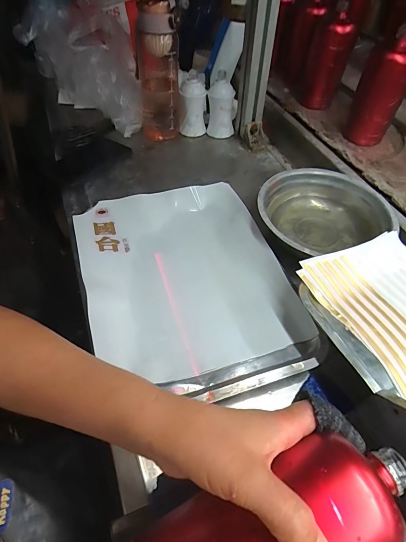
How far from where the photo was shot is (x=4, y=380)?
246 mm

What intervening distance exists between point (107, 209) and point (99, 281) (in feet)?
0.46

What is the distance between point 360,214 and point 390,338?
227 millimetres

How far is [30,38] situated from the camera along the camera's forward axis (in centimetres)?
73.8

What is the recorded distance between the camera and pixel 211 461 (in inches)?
7.23

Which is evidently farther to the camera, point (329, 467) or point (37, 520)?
point (37, 520)

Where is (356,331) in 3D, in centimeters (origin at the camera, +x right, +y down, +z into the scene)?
(17.2, 6.8, 36.9)

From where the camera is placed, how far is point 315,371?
0.37m

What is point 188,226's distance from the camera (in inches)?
20.07

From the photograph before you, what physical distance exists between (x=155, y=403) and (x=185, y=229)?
0.33 metres

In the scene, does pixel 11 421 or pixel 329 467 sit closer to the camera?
pixel 329 467

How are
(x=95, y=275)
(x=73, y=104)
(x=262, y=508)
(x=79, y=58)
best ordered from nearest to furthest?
(x=262, y=508)
(x=95, y=275)
(x=79, y=58)
(x=73, y=104)

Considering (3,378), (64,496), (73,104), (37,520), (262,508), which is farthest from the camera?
(73,104)

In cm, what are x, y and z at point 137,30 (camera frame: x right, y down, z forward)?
(-11.9, -43.8, 60.1)

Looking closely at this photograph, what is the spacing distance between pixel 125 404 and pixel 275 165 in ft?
1.86

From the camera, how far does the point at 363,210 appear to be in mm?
516

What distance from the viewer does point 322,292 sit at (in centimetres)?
39.1

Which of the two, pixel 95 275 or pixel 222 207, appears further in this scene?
pixel 222 207

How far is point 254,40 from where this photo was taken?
568 mm

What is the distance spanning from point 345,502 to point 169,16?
0.67m

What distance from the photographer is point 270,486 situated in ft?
0.58

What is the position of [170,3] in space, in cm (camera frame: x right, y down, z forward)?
(-5.3, -42.8, 52.8)

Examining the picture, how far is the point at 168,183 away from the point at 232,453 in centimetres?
47.8
